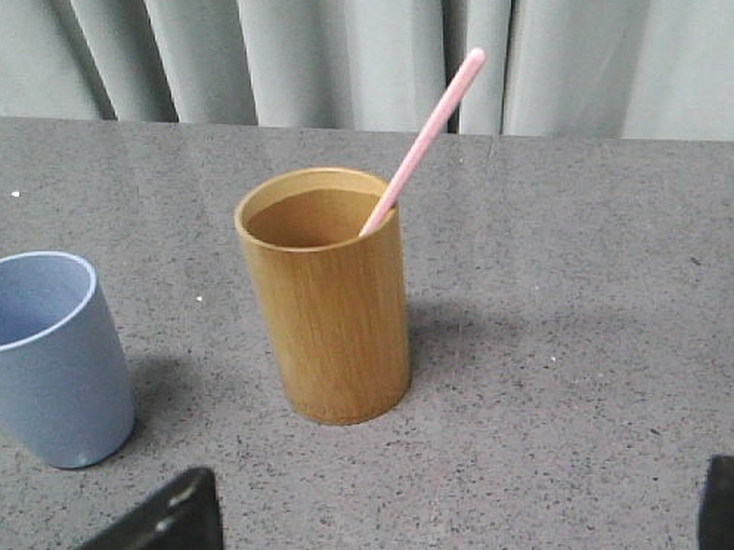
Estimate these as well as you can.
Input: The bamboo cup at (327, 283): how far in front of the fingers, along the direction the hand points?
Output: 24 cm
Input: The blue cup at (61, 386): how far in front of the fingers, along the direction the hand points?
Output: 23 cm
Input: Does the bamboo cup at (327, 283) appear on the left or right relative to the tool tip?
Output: Left
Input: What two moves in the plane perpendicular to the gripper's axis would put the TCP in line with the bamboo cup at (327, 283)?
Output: Left 7 cm; down 4 cm
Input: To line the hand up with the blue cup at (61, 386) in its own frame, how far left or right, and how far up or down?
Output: Left 20 cm; down 9 cm
